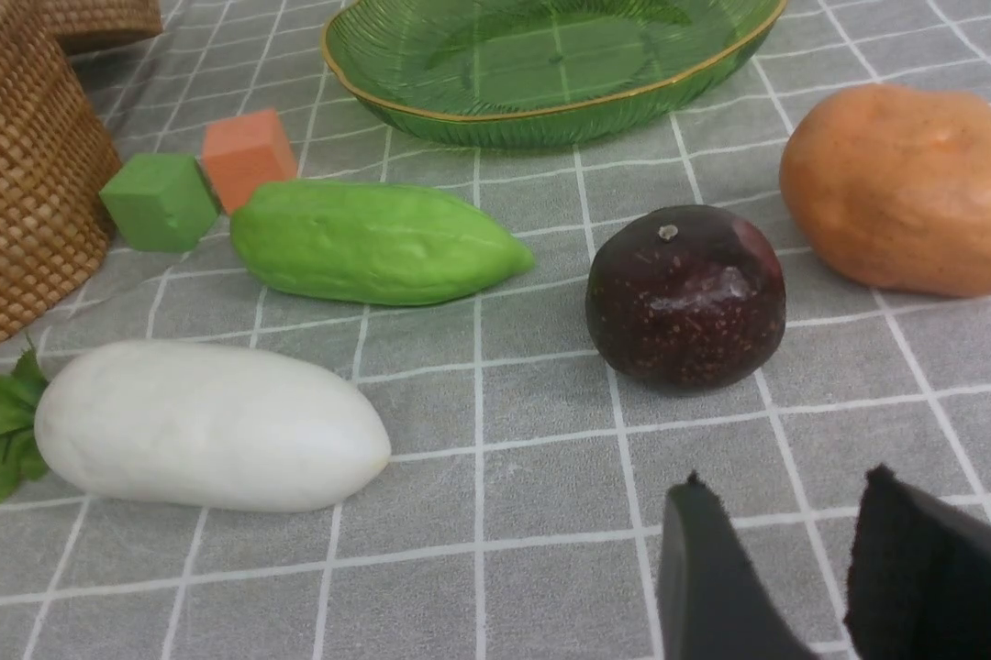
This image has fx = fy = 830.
Can I get the width of the dark round fruit?

6 centimetres.

For this image, determine the depth of the dark round fruit.

25 centimetres.

Camera distance of the checked cloth?

28 centimetres.

